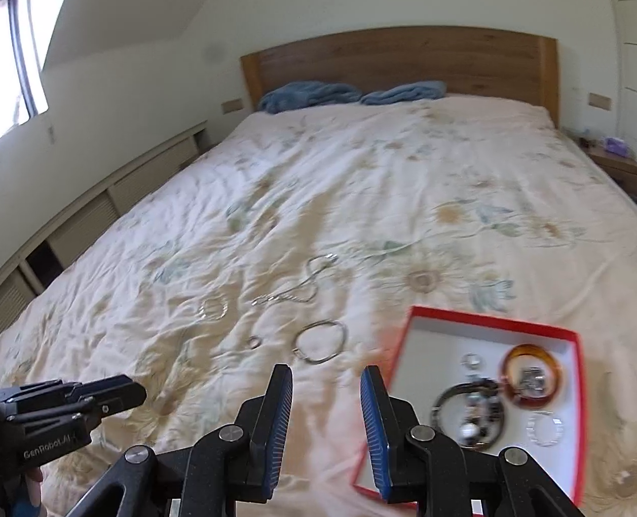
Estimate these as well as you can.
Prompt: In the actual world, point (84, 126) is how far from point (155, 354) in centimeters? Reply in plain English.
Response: About 154.2 centimetres apart.

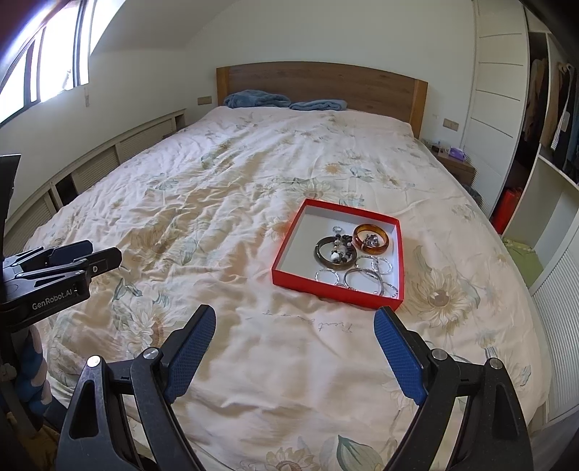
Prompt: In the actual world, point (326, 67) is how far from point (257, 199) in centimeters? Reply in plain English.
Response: About 162.2 centimetres apart.

